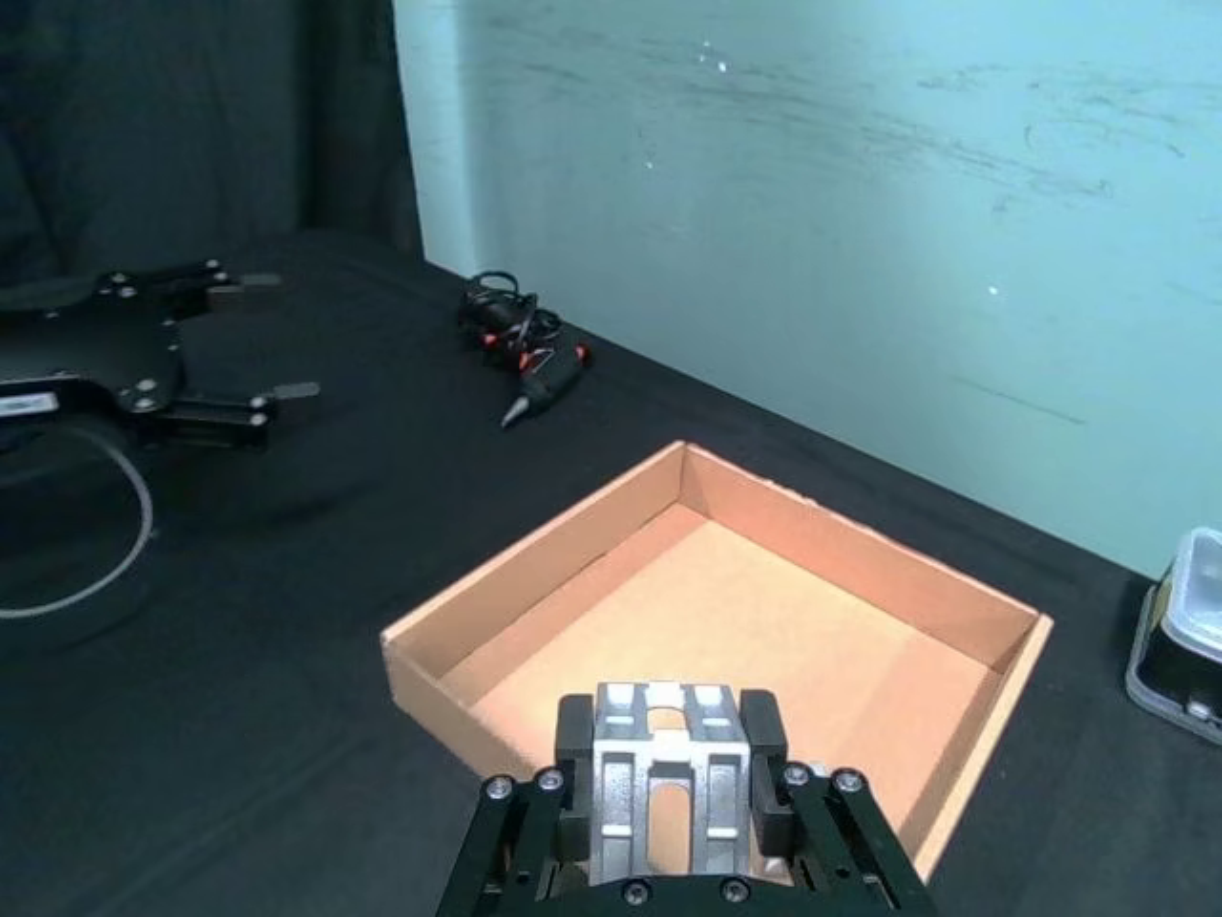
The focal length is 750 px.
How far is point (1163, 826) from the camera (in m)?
0.289
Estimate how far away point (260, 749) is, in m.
0.293
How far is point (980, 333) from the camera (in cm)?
68.3
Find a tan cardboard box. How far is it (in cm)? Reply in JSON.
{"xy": [694, 572], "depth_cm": 39.0}
